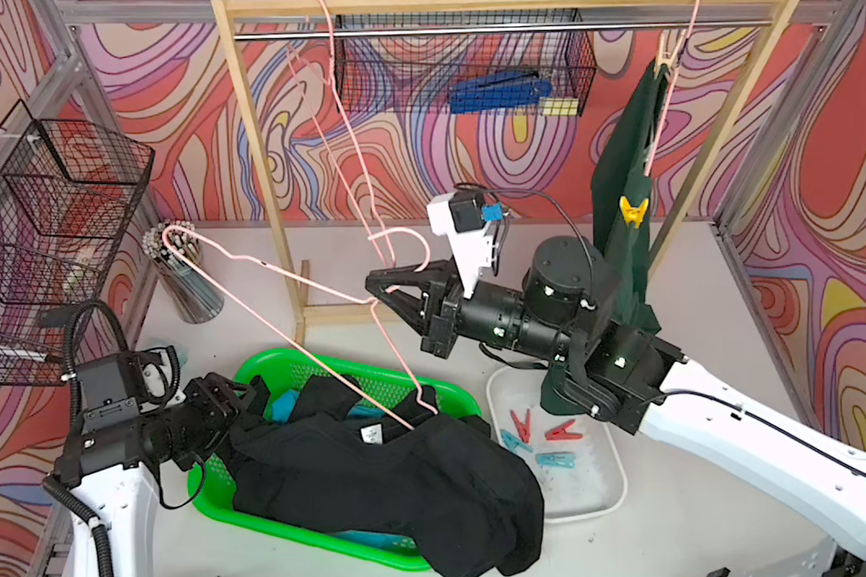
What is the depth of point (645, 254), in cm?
96.9
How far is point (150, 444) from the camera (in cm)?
55.5
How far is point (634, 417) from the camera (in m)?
0.50
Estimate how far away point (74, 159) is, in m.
0.99
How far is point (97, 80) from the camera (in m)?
1.00
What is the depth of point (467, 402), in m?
0.87
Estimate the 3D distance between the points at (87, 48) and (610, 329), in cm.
93.1
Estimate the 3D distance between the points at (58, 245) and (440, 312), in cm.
72.5
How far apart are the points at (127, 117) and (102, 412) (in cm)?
66.4
